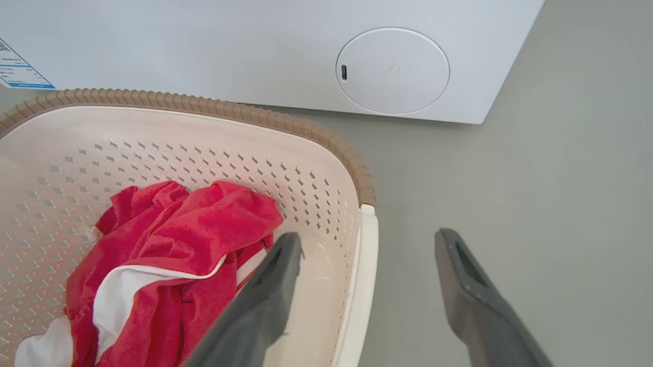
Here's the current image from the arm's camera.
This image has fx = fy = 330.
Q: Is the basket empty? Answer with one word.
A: No
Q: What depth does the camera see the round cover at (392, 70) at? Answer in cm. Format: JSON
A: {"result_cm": 28.5}
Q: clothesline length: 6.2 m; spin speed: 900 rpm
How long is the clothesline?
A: 6.2 m
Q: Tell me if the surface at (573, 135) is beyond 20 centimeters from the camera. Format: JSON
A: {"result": true}
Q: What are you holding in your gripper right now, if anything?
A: Nothing, it's open
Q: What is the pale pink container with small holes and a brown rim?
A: A laundry basket
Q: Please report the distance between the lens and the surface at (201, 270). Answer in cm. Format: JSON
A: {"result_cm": 23.6}
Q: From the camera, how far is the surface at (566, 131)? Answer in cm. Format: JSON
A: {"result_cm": 33.3}
